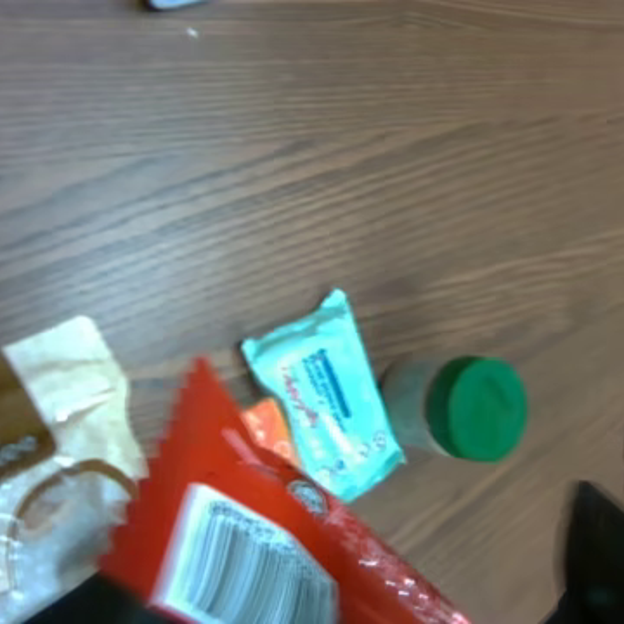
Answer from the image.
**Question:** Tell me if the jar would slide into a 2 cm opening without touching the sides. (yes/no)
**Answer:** no

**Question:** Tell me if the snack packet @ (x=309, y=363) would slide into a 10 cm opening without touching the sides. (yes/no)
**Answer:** yes

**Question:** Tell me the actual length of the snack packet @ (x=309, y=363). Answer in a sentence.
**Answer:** The object referred to as the snack packet @ (x=309, y=363) is roughly 12.3 cm long.

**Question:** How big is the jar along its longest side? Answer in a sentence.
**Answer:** Measured along its longest side, the jar is about 9.4 cm.

